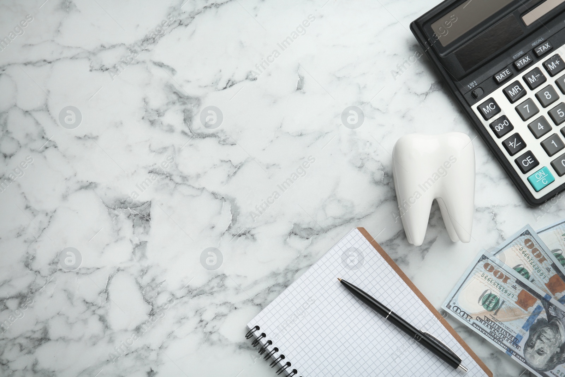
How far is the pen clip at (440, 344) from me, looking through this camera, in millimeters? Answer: ~439 mm
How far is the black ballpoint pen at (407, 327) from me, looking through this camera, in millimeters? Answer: ~437 mm
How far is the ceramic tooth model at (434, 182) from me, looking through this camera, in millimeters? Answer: ~409 mm
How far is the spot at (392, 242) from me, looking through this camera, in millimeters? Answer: ~464 mm
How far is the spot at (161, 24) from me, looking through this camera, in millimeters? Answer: ~469 mm
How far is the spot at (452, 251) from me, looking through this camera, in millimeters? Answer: ~461 mm
